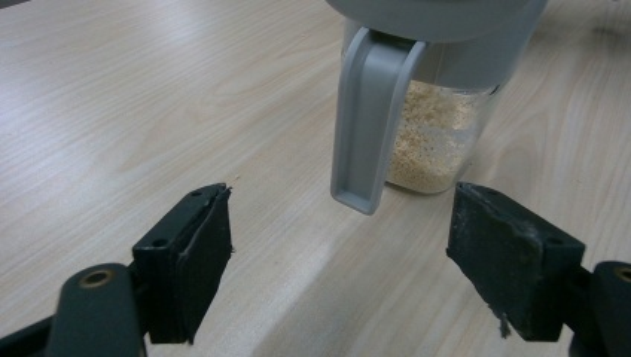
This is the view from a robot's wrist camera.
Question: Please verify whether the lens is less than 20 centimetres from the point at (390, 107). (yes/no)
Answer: Yes.

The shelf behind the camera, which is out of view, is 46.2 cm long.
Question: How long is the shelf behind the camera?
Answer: The shelf is 46.2 cm long.

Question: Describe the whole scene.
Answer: A grey container with a handle and a clear lower section stands on a pale wood-grain surface. Tan, grainy material is visible through the clear part. Two black gripper fingers reach in from the lower left and lower right.

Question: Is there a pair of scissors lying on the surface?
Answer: No, there are no scissors in view.

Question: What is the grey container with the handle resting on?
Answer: A light wood-grain surface

